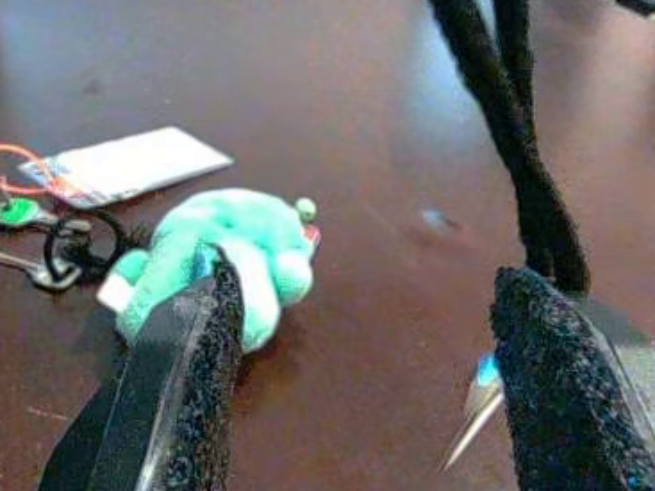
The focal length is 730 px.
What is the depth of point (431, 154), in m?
0.46
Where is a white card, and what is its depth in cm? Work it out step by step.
Pixel: (116, 170)
Opposite edges: (65, 183), (211, 146)
Span in the image = √((211 − 65)² + (183 − 146)²) = 151 px
Physical span ≈ 9.1 cm
Depth = focal length × physical span / span in the image = 730 × 9.1 / 151 = 44.0 cm
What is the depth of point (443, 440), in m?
0.27
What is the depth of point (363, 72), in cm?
56.9
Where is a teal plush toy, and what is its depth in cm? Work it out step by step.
Pixel: (266, 236)
Opposite edges: (120, 259), (312, 277)
Span in the image = √((312 − 120)² + (277 − 259)²) = 193 px
Physical span ≈ 8.5 cm
Depth = focal length × physical span / span in the image = 730 × 8.5 / 193 = 32.2 cm
